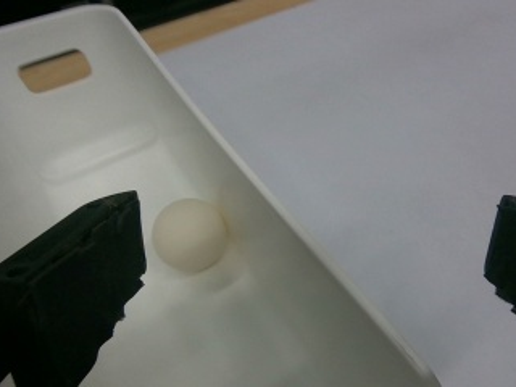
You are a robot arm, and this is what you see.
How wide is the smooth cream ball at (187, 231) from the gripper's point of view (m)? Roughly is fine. 0.04
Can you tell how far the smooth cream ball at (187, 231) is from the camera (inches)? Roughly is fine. 7
